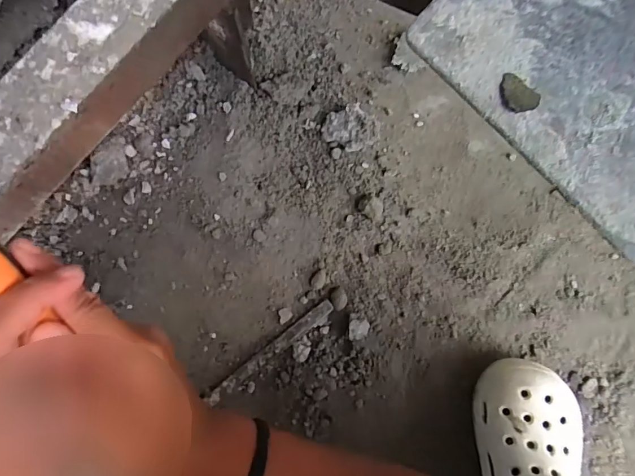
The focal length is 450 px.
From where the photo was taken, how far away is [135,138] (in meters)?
0.539

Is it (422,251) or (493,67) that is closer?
(493,67)

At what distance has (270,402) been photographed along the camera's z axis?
19.62 inches

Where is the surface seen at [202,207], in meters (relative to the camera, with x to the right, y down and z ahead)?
(-0.126, -0.034, 0.495)

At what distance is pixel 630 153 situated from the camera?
0.201 m

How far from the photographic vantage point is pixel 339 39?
0.560m

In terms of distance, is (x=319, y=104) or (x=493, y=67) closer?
(x=493, y=67)

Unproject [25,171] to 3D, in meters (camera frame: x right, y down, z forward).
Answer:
(-0.190, -0.043, 0.290)

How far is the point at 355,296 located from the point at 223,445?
0.269m

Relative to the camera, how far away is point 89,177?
0.526 m

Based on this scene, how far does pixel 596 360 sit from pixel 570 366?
0.031 meters

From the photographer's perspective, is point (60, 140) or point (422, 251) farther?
point (422, 251)

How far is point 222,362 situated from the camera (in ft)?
1.647

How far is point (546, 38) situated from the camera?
0.214 m

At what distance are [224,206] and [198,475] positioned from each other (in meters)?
0.295

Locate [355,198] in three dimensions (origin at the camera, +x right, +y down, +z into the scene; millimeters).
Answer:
(45, -46, 536)

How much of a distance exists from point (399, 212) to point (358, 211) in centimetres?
5.0

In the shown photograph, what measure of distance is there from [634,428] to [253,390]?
415 millimetres

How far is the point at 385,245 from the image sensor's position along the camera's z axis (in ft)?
1.711

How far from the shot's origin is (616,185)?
0.199m

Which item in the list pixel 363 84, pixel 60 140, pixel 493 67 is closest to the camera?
pixel 493 67

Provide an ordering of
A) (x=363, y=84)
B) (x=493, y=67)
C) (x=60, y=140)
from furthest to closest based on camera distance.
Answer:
1. (x=363, y=84)
2. (x=60, y=140)
3. (x=493, y=67)

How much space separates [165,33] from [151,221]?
0.248 meters
